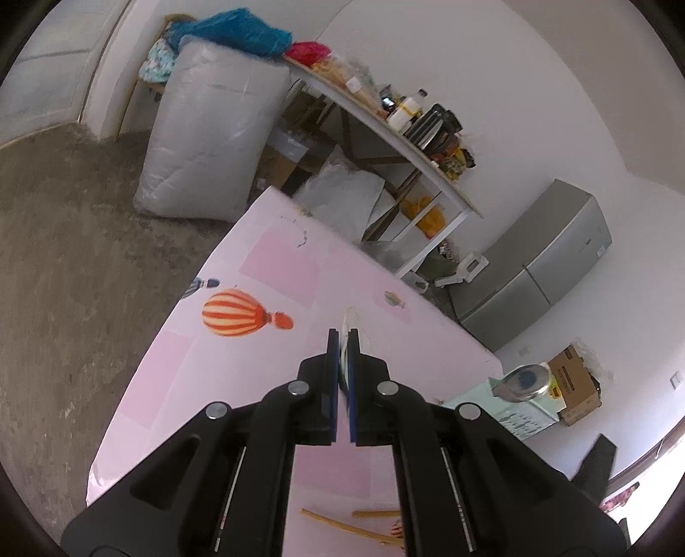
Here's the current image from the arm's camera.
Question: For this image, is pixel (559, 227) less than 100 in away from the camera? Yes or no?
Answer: Yes

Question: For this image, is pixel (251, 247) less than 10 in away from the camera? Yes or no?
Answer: No

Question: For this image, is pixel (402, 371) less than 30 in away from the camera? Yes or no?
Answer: Yes

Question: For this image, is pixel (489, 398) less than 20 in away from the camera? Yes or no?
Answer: Yes

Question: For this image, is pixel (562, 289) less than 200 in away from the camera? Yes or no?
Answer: Yes

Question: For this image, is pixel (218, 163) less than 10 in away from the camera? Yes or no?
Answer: No

